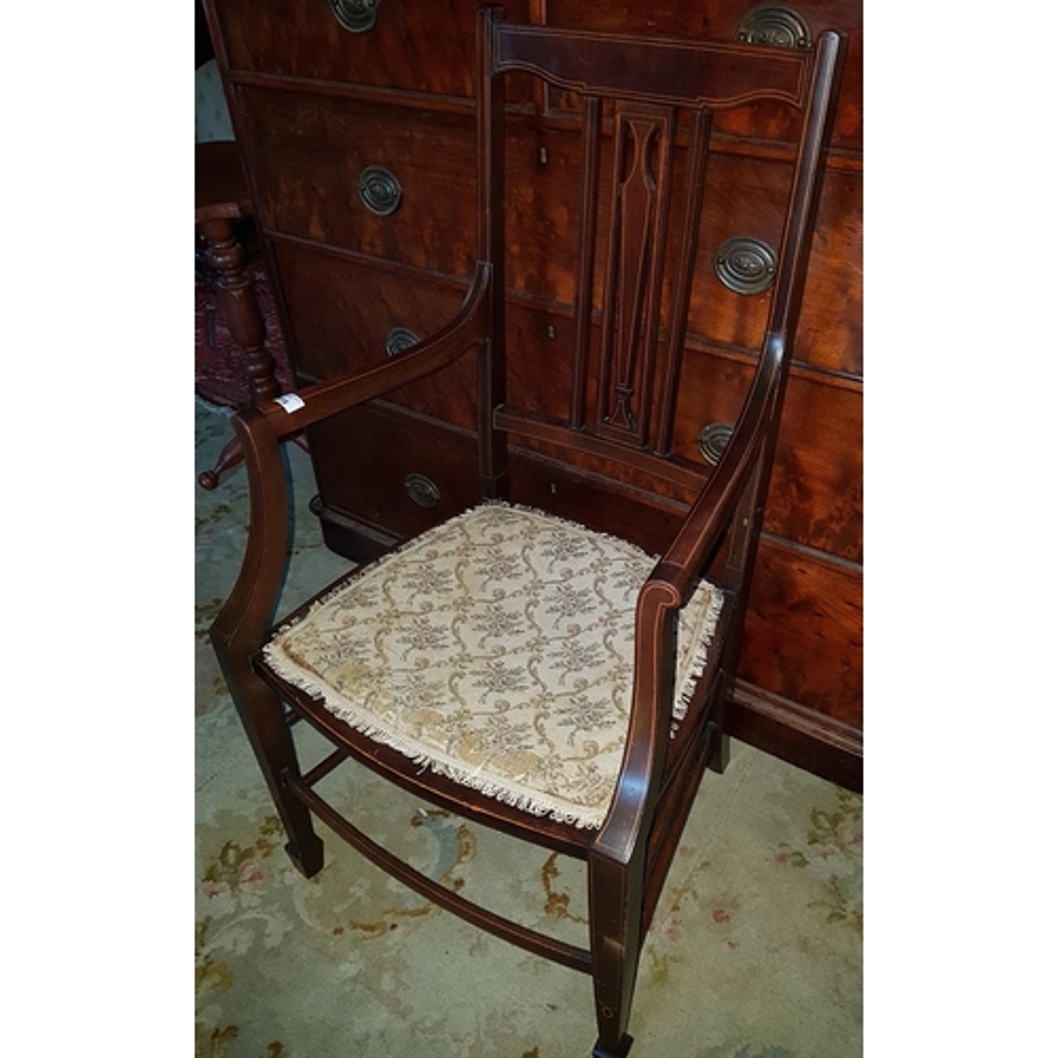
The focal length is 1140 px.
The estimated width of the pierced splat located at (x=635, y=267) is 2.3 inches.
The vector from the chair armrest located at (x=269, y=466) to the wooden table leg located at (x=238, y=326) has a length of 31.8 inches.
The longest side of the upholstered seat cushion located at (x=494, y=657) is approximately 17.8 inches.
